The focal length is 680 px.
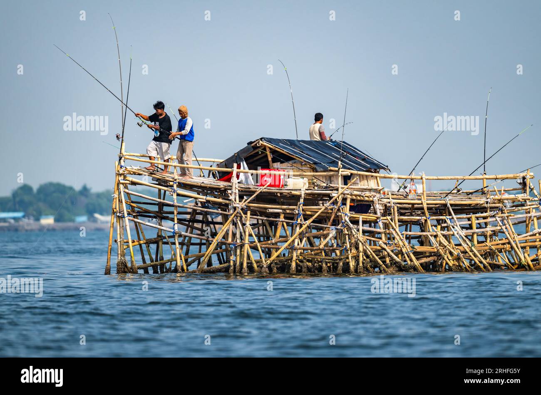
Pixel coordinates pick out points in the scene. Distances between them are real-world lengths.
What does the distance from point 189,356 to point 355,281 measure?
35.5 feet

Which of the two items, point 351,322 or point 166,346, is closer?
point 166,346

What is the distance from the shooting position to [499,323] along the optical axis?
640 inches

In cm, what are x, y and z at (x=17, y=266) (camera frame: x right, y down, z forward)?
(-1444, 393, 3875)

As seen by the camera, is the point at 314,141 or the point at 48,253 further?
the point at 48,253

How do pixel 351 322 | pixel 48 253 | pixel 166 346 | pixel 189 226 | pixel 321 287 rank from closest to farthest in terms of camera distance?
1. pixel 166 346
2. pixel 351 322
3. pixel 321 287
4. pixel 189 226
5. pixel 48 253

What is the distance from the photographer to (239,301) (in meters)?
19.4

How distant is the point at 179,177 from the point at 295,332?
1019 centimetres

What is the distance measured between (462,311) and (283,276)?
8.01 m

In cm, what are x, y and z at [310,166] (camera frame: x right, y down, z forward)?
(153, -117, 2595)

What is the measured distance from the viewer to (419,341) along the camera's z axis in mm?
14250

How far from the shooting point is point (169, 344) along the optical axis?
46.0 ft

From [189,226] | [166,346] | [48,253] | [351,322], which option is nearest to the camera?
[166,346]

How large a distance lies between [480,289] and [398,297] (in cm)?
318

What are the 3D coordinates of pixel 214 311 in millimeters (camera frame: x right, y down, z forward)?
(-1486, 2999, 17906)

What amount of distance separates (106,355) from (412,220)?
15.3m

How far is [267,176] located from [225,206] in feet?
6.17

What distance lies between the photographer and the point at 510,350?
13.5 meters

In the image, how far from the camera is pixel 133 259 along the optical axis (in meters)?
24.4

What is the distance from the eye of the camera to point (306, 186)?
965 inches

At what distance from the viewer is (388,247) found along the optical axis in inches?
982

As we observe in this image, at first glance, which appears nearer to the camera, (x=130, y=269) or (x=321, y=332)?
(x=321, y=332)

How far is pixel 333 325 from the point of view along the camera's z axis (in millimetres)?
16047
